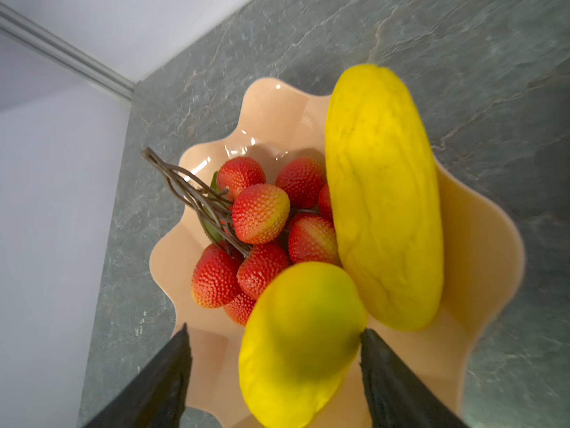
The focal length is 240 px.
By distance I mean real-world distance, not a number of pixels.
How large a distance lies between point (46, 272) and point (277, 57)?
20.57 inches

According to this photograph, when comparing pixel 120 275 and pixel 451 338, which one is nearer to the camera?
pixel 451 338

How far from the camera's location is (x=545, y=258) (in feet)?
0.462

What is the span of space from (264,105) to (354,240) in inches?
5.22

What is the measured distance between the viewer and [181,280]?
0.230m

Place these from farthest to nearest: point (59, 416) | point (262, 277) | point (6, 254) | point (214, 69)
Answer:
1. point (59, 416)
2. point (6, 254)
3. point (214, 69)
4. point (262, 277)

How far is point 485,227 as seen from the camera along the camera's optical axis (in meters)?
0.106

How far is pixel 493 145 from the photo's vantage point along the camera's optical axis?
6.31 inches

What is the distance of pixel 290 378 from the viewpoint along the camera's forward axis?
109 millimetres

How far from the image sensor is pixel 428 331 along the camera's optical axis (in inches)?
5.03

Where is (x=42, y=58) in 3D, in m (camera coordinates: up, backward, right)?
(0.273, -0.421, -0.456)

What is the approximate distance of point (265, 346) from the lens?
0.111 meters

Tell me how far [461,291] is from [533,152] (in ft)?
0.338

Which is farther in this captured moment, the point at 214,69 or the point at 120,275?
the point at 120,275

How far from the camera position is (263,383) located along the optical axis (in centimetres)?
11.4

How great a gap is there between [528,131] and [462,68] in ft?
0.198

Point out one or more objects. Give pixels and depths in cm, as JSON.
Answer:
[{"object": "peach fruit bowl", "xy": [477, 259], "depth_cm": 10.8}]

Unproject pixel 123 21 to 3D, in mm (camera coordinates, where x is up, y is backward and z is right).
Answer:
(311, -392, -280)
